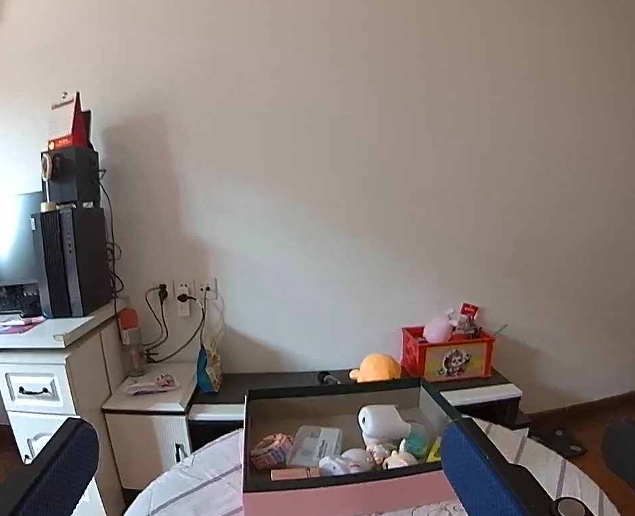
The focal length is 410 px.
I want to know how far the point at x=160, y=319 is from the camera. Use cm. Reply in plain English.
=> In this image, the depth of the point at x=160, y=319 is roughly 151.5 cm.
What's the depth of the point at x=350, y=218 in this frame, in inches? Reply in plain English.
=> Looking through the camera, the point at x=350, y=218 is about 62.1 in away.
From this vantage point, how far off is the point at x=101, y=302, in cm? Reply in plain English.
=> From the lens, the point at x=101, y=302 is about 133.1 cm away.
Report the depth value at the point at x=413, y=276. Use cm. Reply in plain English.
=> The depth of the point at x=413, y=276 is 162.1 cm.
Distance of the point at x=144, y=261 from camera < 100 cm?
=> no
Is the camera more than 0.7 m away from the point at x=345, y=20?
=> yes
